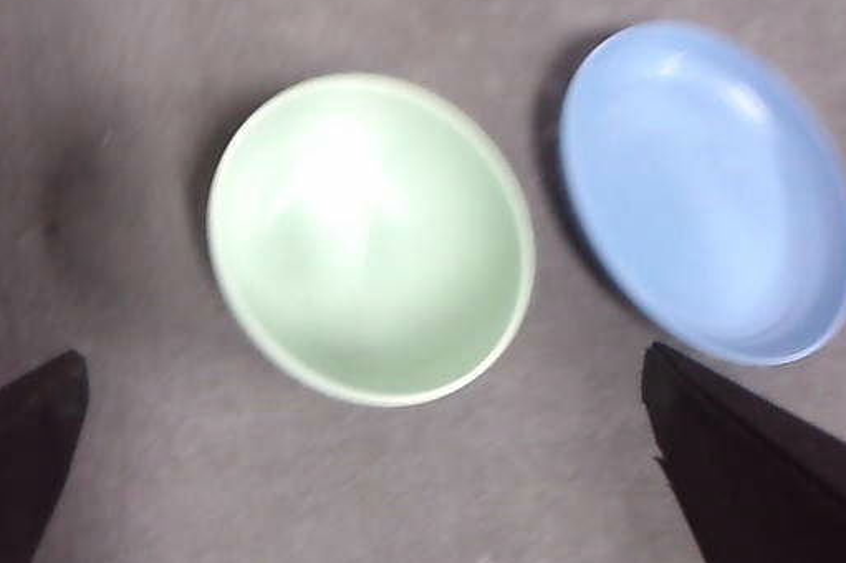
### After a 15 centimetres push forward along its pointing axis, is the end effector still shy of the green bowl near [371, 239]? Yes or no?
yes

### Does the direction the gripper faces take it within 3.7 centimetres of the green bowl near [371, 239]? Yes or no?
no

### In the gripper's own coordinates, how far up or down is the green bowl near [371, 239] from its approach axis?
7.5 centimetres down

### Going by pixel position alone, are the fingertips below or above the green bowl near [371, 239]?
below

